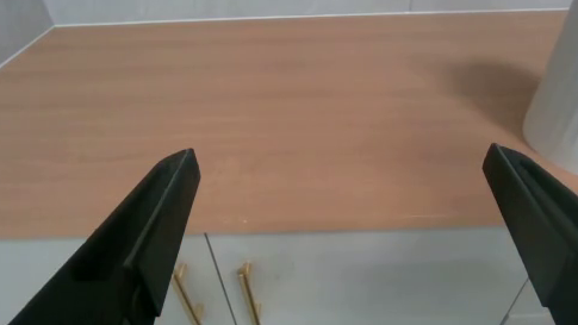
farther from lens, the point at (397, 261) or the point at (234, 117): the point at (234, 117)
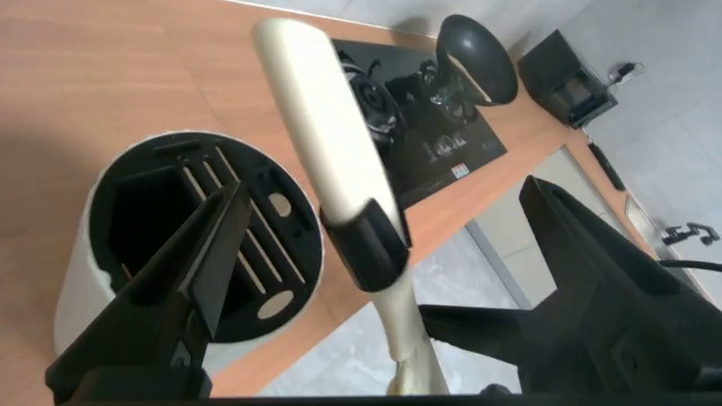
farther from lens, the point at (593, 183) or the point at (249, 254): the point at (593, 183)
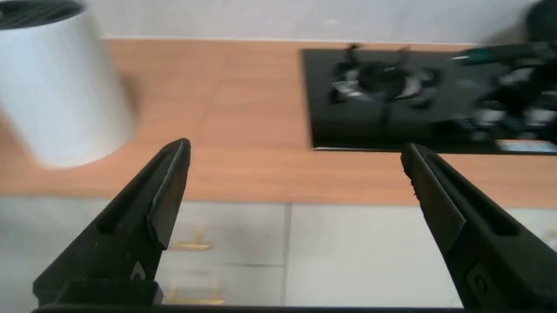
farther from lens, the point at (73, 216) or the point at (194, 43): the point at (194, 43)
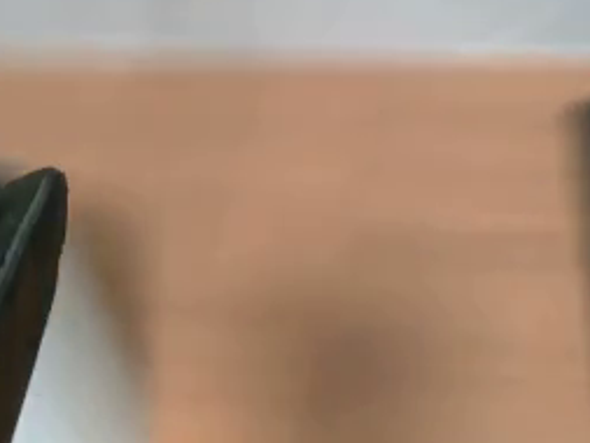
farther from lens, the point at (225, 255) or the point at (334, 33): the point at (334, 33)
